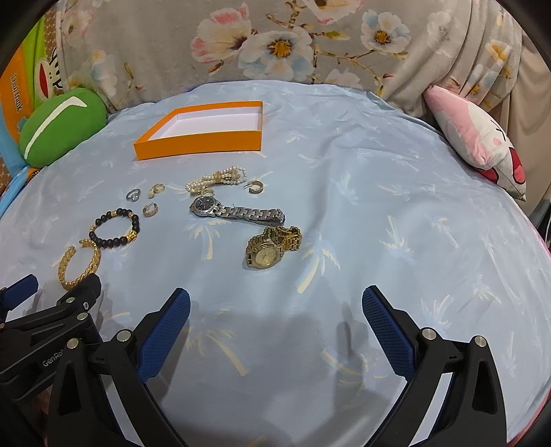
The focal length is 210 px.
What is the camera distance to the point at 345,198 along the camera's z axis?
0.216 metres

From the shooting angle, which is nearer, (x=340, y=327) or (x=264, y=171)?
(x=340, y=327)

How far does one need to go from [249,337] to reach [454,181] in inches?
17.05

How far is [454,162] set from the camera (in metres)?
0.376

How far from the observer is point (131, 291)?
133 millimetres

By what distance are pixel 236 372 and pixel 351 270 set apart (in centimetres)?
11.1

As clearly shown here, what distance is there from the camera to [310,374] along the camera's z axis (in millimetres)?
104

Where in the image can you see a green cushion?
(59, 126)

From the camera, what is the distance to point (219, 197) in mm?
215

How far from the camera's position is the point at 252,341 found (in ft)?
0.389

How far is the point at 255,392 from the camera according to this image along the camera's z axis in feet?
0.314

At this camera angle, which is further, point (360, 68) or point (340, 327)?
point (360, 68)

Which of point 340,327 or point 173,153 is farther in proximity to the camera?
point 173,153

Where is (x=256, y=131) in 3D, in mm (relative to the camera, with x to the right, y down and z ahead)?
(-28, -138, 272)

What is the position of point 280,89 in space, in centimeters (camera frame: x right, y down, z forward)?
(0.9, -38.4, 48.7)

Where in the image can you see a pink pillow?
(479,138)

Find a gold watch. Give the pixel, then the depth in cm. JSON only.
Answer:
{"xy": [272, 249], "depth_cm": 15.3}

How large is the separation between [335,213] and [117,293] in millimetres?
206

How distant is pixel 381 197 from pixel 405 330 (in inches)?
7.45

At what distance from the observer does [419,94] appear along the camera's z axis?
1.531 ft
